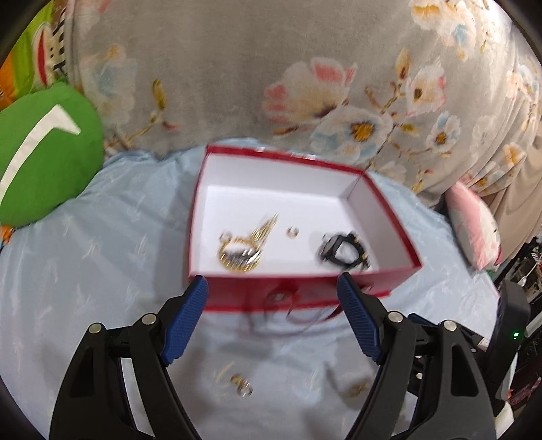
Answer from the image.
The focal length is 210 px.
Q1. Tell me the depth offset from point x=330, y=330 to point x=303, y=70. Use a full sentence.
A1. From the viewpoint, point x=303, y=70 is farther than point x=330, y=330 by approximately 3.0in.

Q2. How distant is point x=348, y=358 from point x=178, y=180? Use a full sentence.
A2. Measured in 3D, the distance from point x=178, y=180 to point x=348, y=358 is 16.2in.

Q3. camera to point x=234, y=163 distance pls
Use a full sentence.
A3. The distance between the lens and point x=234, y=163 is 14.3in.

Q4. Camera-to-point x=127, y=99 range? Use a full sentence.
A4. From the lens, point x=127, y=99 is about 12.0in away.

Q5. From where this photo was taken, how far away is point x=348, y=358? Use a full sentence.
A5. The distance from the camera to point x=348, y=358 is 8.6in.

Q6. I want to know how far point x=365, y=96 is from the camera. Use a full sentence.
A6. The camera is separated from point x=365, y=96 by 14.9in.

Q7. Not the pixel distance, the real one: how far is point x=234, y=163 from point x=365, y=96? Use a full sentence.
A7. A string stretched from point x=234, y=163 to point x=365, y=96 would measure 13.1in.

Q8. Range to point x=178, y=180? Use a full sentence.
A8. Point x=178, y=180 lies at roughly 14.6in from the camera.

